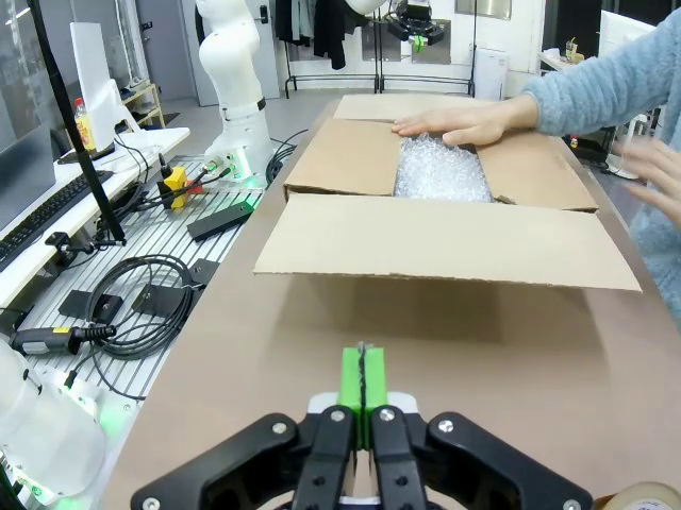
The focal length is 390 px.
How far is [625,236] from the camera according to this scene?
411 mm

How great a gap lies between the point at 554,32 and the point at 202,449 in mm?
3796

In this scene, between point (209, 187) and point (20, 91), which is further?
point (20, 91)

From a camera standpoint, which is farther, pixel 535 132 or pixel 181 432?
pixel 535 132

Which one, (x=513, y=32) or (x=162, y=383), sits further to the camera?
(x=513, y=32)

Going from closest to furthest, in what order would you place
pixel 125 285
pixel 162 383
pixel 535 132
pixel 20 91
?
1. pixel 162 383
2. pixel 535 132
3. pixel 125 285
4. pixel 20 91

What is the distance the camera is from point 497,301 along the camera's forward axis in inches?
14.73

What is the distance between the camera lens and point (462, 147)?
1.560 feet

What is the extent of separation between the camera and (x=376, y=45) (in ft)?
10.099

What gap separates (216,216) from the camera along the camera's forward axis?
861 millimetres

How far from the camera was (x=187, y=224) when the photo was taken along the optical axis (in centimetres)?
86.3

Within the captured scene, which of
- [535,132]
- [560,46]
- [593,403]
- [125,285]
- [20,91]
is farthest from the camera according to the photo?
[560,46]

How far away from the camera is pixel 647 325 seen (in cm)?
30.5

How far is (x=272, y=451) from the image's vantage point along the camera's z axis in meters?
0.086

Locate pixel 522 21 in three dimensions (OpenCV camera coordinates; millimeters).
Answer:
(1743, -2217, 2702)

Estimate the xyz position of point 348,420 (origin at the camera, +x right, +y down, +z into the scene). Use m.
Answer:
(0.005, 0.042, 0.099)

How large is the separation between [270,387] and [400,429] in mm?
270

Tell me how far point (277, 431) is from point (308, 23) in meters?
3.414

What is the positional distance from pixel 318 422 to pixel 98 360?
24.80 inches

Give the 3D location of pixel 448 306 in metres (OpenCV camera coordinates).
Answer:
(0.120, 0.042, 0.383)

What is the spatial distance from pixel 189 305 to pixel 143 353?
121 mm

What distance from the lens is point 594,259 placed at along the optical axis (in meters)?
0.281

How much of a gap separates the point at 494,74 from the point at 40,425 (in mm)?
3662
